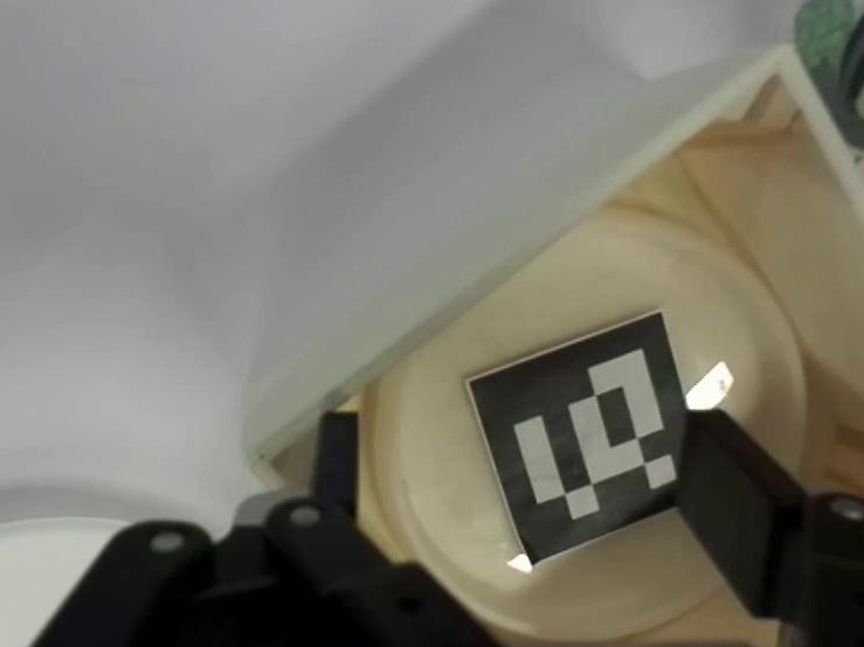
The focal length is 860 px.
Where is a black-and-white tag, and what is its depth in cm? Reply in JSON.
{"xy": [579, 408], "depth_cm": 23.7}
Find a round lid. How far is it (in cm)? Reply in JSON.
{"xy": [630, 268], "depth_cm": 23.1}
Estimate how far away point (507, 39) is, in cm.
21.9
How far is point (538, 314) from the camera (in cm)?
23.1
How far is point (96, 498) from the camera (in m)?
0.23
